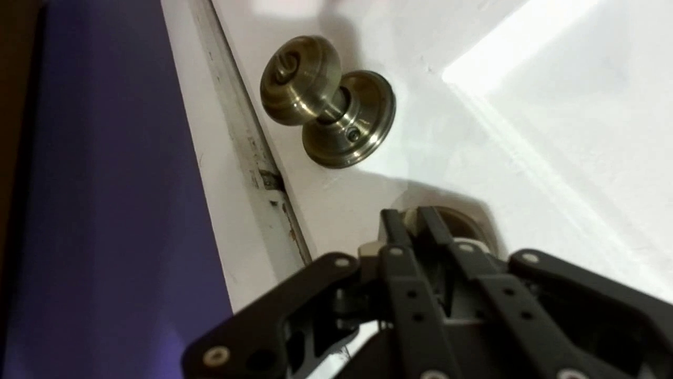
Question: For this image, is the round brass-toned knob at (299, 79) less than 40 cm away from the camera? Write 1 for yes and 0 for no.
Answer: 1

Question: Point (155, 188) is less than 20 cm from camera, true? Write 1 for yes and 0 for no.
Answer: 0

Question: please estimate depth for the top lock at (460, 223)
Answer: approx. 17.9 cm

Question: Compute the depth of point (505, 263) in camera coordinates.
Answer: approx. 12.7 cm

Question: I'd like the distance from the camera to point (536, 177).
Answer: approx. 17.9 cm

